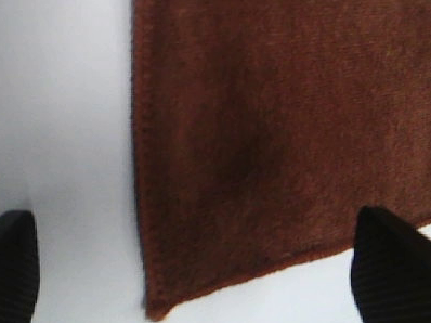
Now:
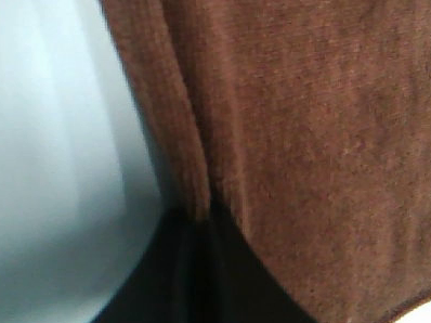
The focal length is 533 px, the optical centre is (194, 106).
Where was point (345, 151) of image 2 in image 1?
[388, 53]
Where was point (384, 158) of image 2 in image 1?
[423, 67]
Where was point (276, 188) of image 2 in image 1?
[325, 70]
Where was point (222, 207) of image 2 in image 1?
moved
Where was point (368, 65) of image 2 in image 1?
out of view
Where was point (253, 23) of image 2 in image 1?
out of view
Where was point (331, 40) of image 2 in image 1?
out of view
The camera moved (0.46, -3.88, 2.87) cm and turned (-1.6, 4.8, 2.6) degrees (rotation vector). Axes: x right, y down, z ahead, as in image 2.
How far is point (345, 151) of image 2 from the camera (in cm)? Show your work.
Match in image 1: (388, 53)
Lens distortion: small
Without the rotation = (388, 53) rotated by (1.6, -4.8, -2.6) degrees = (337, 32)
Disparity in y = 32 - 151 = -119 px
Pixels from centre = 32 - 106 = -74 px
Depth = (focal length * move down - pixels from centre * move ahead) / disparity = (533 * (-3.88) - (-74) * 2.87) / (-119) = (-2068.04 - (-212.38)) / (-119) = -1855.66 / (-119) = 15.6 cm
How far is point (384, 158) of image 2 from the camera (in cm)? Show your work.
Match in image 1: (423, 67)
Lens distortion: small
Without the rotation = (423, 67) rotated by (1.6, -4.8, -2.6) degrees = (370, 44)
Disparity in y = 44 - 158 = -114 px
Pixels from centre = 44 - 106 = -62 px
Depth = (focal length * move down - pixels from centre * move ahead) / disparity = (533 * (-3.88) - (-62) * 2.87) / (-114) = (-2068.04 - (-177.94)) / (-114) = -1890.1 / (-114) = 16.6 cm
